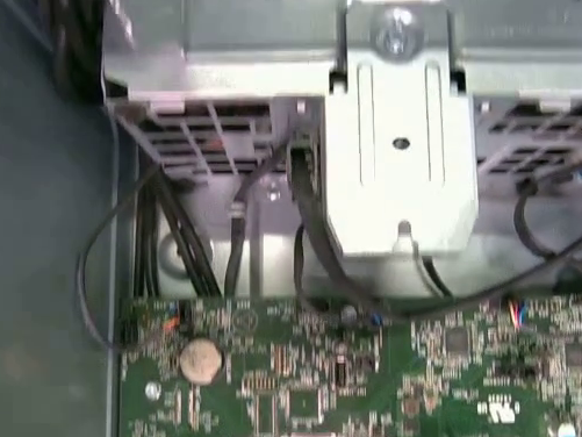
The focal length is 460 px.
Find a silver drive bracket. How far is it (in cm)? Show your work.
Pixel: (399, 171)
Endpoints: (325, 129), (473, 125)
Size in the image = √((473 − 325)² + (129 − 125)²) = 148 px
Physical size ≈ 4.8 cm
Depth = focal length × physical size ÷ size in the image = 460 × 4.8 ÷ 148 = 14.9 cm
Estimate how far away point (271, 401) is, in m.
0.220
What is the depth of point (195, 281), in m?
0.234
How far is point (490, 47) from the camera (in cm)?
14.9
